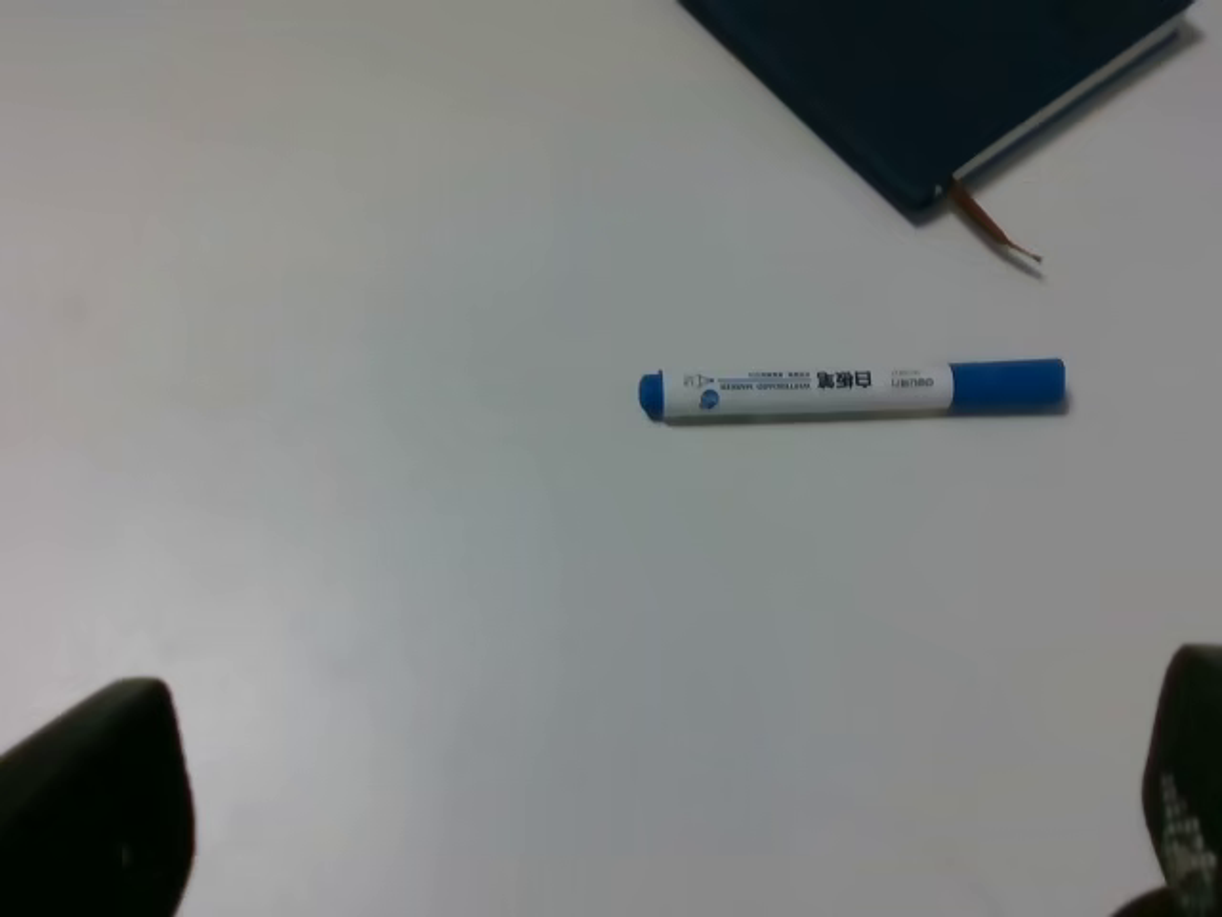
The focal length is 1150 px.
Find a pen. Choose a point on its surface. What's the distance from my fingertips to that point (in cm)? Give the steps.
Where the fingertips would meet: pixel (652, 748), depth ≈ 12.4 cm
Pen: pixel (1016, 383), depth ≈ 39.0 cm
Forward = object depth - fingertip depth = 39.0 - 12.4 = 26.6 cm
Right of the fingertips ≈ 12.9 cm
Down from the fingertips ≈ -5.8 cm
Straight-line distance = sqrt(forward^2 + right^2 + down^2) = sqrt(26.6^2 + 12.9^2 + (-5.8)^2) = 30.1 cm
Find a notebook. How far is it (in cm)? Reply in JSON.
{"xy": [919, 90], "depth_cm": 43.7}
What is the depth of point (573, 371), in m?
0.402
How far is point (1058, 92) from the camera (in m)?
0.436
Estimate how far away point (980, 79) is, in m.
0.439
